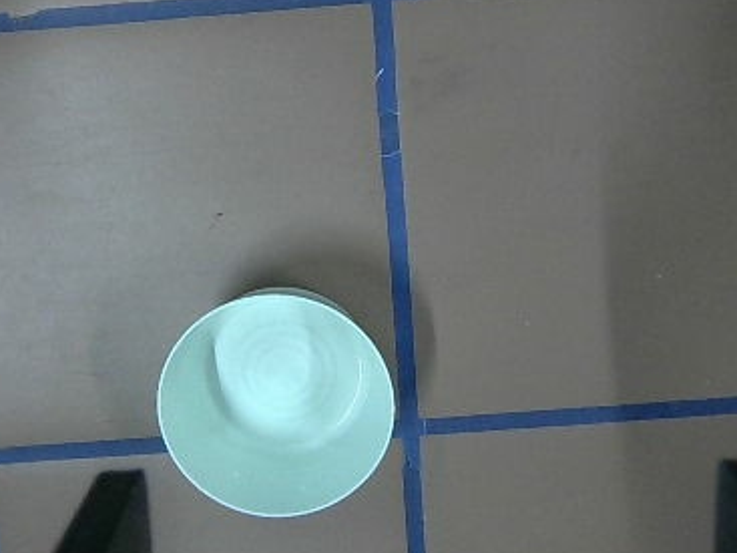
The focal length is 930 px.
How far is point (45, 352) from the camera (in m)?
0.502
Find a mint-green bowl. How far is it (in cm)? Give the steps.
Pixel: (276, 391)
Endpoints: (196, 486), (355, 326)
Size in pixels = sqrt((355 - 196)**2 + (486 - 326)**2) = 226 px
Real size ~ 11.3 cm
Depth = focal length * real size / size in pixels = 930 * 11.3 / 226 = 46.5 cm
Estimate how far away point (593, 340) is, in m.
0.502
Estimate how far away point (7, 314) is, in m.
0.498
